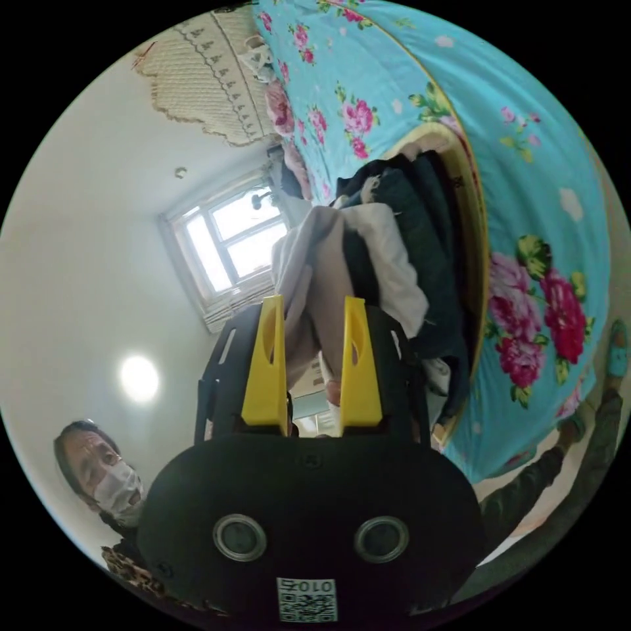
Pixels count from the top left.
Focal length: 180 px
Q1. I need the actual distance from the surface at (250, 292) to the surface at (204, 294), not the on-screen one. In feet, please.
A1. My estimate is 3.3 ft.

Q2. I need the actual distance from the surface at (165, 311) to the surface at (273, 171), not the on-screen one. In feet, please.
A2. My estimate is 9.5 ft.

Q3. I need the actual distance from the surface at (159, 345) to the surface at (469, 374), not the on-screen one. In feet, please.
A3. My estimate is 10.7 ft.

